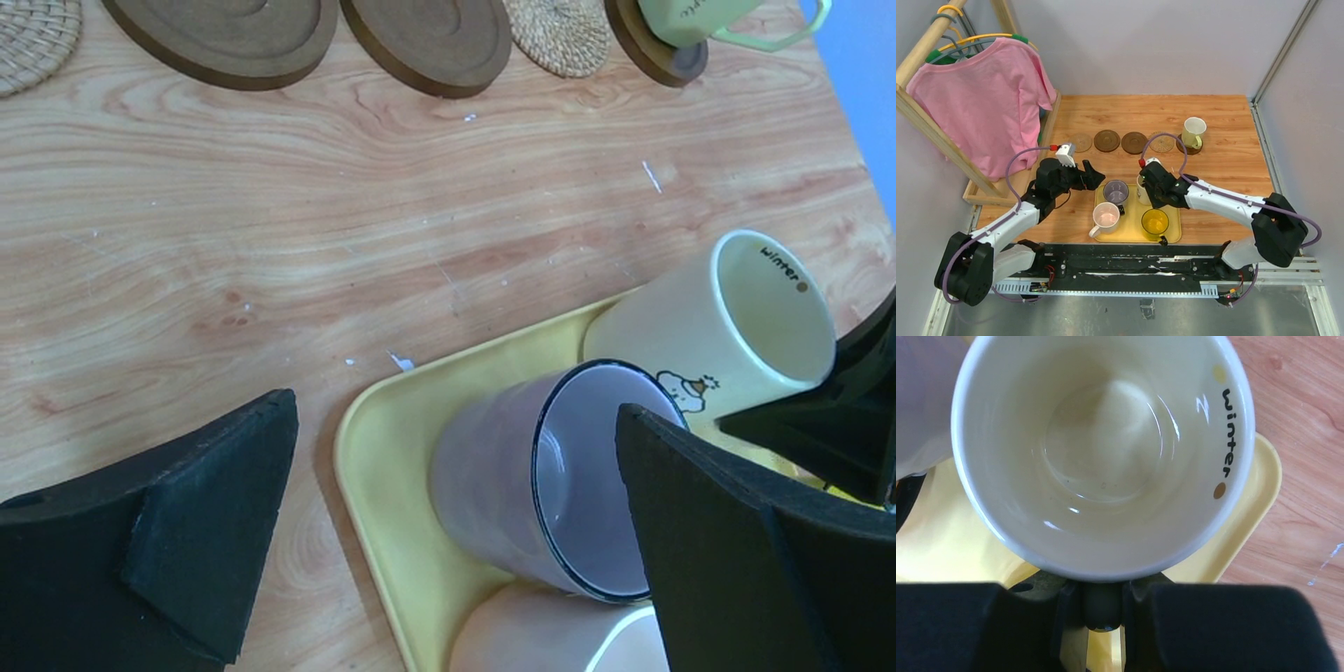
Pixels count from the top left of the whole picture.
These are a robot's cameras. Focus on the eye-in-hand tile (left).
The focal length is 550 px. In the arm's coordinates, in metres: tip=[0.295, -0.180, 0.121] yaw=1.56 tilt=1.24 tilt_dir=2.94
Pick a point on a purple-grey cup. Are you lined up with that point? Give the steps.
Purple-grey cup: pixel (510, 482)
Where the gripper would land if lowered straight down: (342, 446)
Gap right in the image ~ 0.044 m
Gap up in the image ~ -0.016 m
Image right, in the arm's axes = (cos(yaw), sin(yaw)) = (cos(1.56), sin(1.56)) = (0.011, 1.000)
Image up, in the arm's axes = (-sin(yaw), cos(yaw)) = (-1.000, 0.011)
Move = gap right * image right + gap up * image up = 0.044 * (0.011, 1.000) + (-0.016) * (-1.000, 0.011) = (0.016, 0.044) m
Target = tip + move = (0.295, -0.180) + (0.016, 0.044) = (0.311, -0.136) m
Length of the move = sqrt(0.016**2 + 0.044**2) = 0.047 m
Lined up (within 0.02 m)? 0.047 >= 0.02, so no
